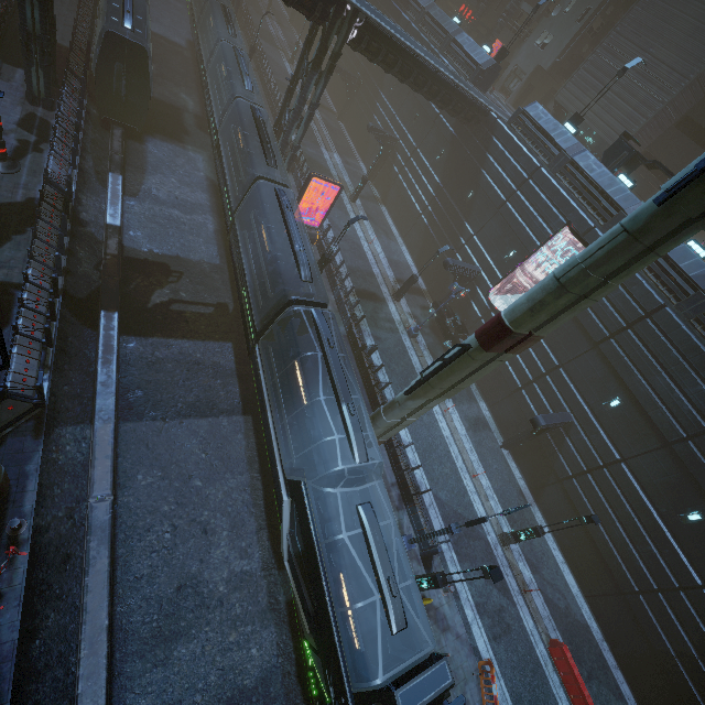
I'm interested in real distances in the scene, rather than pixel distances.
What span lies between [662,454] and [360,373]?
1604cm

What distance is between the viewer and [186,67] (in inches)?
1305

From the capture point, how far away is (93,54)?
25.0 meters

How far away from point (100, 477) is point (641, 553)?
25.1 metres

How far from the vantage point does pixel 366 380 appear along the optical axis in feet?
67.3

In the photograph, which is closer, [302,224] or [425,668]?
[425,668]

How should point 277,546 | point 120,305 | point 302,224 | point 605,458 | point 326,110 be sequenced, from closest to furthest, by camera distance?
point 277,546
point 120,305
point 605,458
point 302,224
point 326,110

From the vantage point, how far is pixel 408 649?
10.6 metres

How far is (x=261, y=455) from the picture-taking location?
16234 millimetres

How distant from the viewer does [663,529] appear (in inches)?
692

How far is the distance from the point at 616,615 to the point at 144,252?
3226 centimetres

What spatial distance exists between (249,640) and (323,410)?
27.3ft

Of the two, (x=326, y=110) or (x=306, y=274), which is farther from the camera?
(x=326, y=110)

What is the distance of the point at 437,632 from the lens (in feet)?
48.6

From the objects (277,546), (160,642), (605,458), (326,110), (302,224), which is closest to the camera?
(160,642)

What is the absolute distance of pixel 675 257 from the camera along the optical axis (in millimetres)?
18156

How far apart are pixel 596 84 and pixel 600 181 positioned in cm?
1788

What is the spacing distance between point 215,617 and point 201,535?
2.69 metres

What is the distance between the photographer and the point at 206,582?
12.6 meters

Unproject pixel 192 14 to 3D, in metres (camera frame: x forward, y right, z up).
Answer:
(34.19, -15.54, 32.75)

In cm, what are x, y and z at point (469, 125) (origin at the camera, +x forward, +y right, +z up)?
(2753, 916, 1777)

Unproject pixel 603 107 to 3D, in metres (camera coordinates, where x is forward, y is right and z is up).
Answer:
(30.52, 21.69, 21.22)

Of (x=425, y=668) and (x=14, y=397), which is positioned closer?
(x=425, y=668)
